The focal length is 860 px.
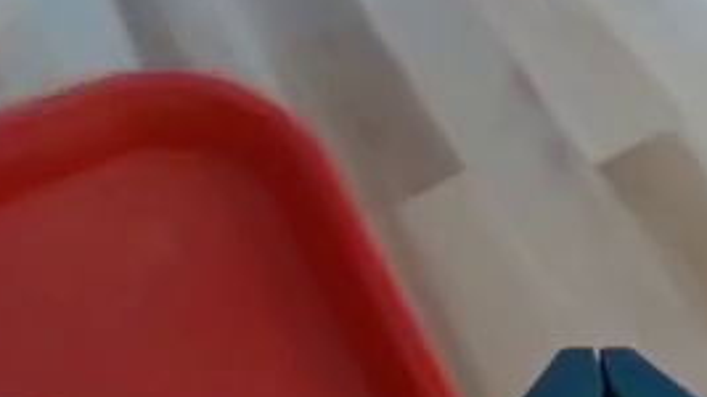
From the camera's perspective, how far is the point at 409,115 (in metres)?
0.334

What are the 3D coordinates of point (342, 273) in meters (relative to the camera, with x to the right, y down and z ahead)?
(-0.002, 0.025, 0.286)

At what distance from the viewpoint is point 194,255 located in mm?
307

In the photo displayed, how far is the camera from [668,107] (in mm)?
324

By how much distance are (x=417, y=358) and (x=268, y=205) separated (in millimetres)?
83

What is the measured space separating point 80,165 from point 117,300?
5.5cm

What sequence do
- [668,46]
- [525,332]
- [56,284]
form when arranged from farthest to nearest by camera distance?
1. [668,46]
2. [56,284]
3. [525,332]

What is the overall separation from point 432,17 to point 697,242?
0.143 meters

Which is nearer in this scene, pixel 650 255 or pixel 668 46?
pixel 650 255

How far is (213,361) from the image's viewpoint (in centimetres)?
28.7

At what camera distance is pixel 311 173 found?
0.299 metres

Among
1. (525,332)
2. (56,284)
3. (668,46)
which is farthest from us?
(668,46)

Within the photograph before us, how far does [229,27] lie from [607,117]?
15.5 centimetres

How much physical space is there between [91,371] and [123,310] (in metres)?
0.022

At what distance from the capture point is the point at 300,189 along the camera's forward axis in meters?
0.303

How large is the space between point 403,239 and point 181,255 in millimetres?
75

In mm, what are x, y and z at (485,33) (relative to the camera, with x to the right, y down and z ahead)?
(55, -68, 351)

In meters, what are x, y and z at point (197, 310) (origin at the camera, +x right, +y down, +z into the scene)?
(-0.049, 0.037, 0.296)

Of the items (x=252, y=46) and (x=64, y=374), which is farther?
(x=252, y=46)

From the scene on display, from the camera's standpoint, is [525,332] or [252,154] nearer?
[525,332]

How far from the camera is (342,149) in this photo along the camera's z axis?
0.328 meters

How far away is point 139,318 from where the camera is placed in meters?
0.297

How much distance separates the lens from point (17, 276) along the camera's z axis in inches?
12.16
